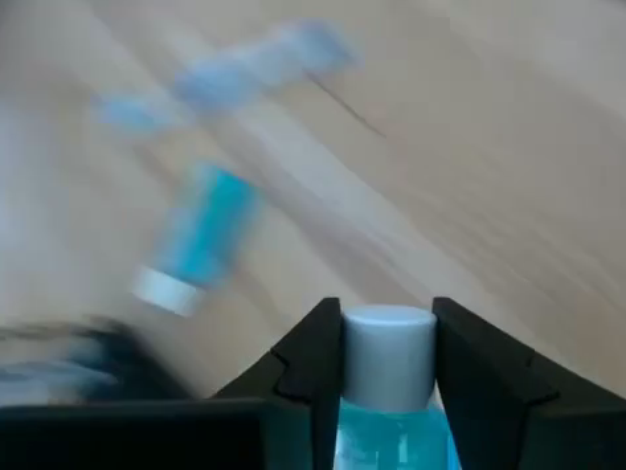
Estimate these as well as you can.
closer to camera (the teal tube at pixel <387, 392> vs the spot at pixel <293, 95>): teal tube at pixel <387, 392>
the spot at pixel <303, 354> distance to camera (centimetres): 7.4
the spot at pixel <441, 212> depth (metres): 0.204
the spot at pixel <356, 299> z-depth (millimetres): 219
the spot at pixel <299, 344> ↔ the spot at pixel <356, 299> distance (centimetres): 14.4
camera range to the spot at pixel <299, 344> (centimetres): 7.8
